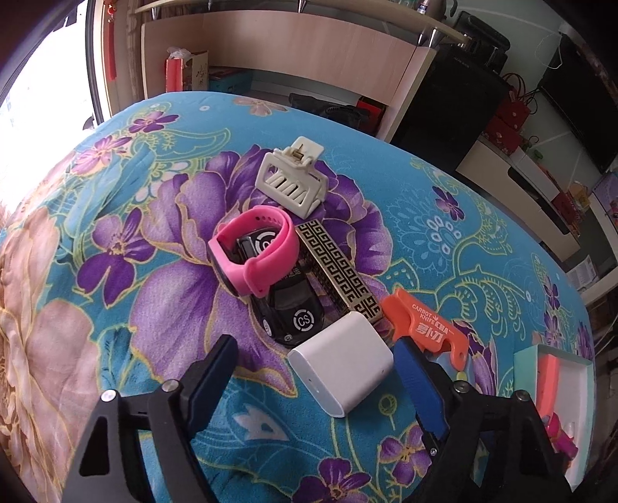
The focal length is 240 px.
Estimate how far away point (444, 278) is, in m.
0.179
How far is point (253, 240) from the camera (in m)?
0.127
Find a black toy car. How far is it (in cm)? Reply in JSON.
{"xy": [290, 313], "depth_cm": 12.2}
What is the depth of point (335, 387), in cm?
10.0
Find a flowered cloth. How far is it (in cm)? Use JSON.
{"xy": [112, 296], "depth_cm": 11.0}
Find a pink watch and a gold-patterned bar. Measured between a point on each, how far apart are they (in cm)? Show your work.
Pink watch: at (254, 276), depth ≈ 10.6 cm
Gold-patterned bar: at (320, 252), depth ≈ 15.1 cm
Offset across the image ≈ 3.5 cm
Depth offset = 15.1 - 10.6 = 4.5 cm
Total distance = √(offset across the image² + depth offset²) = √(3.5² + 4.5²) = 5.7 cm
